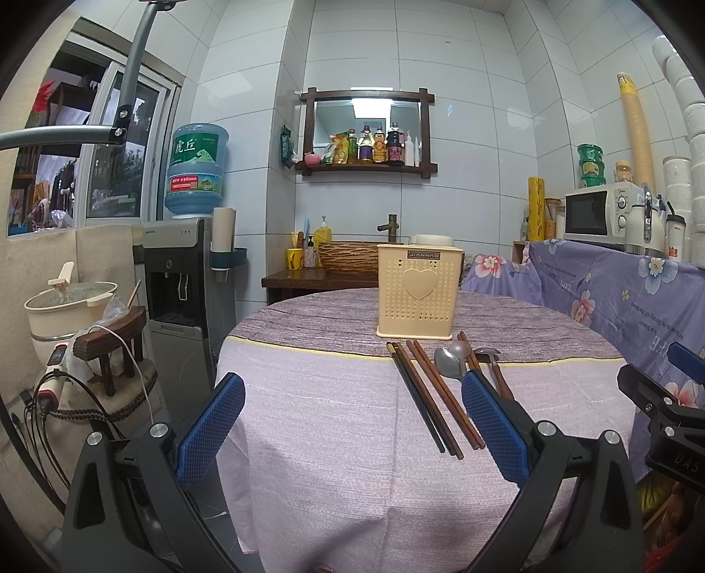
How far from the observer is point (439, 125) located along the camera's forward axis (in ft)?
4.201

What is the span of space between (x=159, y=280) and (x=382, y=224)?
1142 mm

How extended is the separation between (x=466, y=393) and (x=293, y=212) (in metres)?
1.469

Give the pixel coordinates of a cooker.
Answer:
[66,309]

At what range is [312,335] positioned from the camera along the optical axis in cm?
46.0

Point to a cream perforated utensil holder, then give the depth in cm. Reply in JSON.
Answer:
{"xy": [415, 291], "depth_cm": 43.0}

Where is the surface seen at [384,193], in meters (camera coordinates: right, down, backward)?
(0.171, -0.557, -1.399)

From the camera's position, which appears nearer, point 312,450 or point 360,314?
point 312,450

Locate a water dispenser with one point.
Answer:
(185,282)

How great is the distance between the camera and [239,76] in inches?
36.72

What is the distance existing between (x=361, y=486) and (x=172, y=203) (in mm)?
1130

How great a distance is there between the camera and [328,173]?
1.400 meters

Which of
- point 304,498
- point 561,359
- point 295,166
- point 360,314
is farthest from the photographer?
point 295,166

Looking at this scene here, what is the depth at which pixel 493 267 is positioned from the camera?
0.970 m

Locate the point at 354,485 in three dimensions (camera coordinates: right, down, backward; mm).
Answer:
(1, 137, -161)

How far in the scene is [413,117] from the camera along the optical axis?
4.230 ft

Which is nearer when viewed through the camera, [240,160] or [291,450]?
[291,450]

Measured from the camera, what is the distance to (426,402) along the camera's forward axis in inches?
10.33

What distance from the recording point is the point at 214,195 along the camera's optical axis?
949 mm

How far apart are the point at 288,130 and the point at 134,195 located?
80.6 cm
